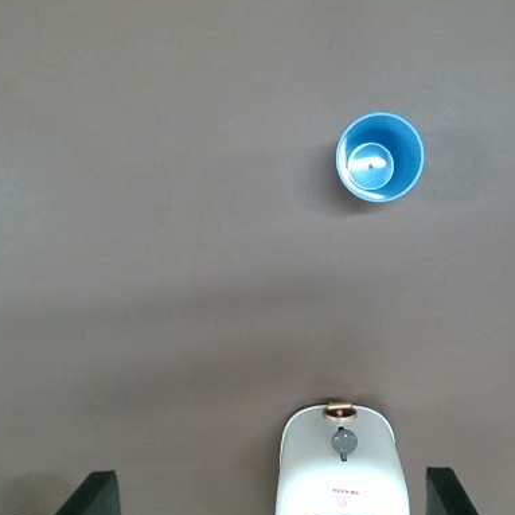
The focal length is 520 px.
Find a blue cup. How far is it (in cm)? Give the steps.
Position in the image: (379, 148)
Endpoints: (380, 113), (380, 202)
Span in the image = 202 - 113 = 89 px
Physical span ≈ 9.0 cm
Depth = focal length * physical span / span in the image = 520 * 9.0 / 89 = 52.6 cm
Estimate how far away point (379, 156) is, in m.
0.58
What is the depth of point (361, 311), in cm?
61.9
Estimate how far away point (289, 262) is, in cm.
61.3
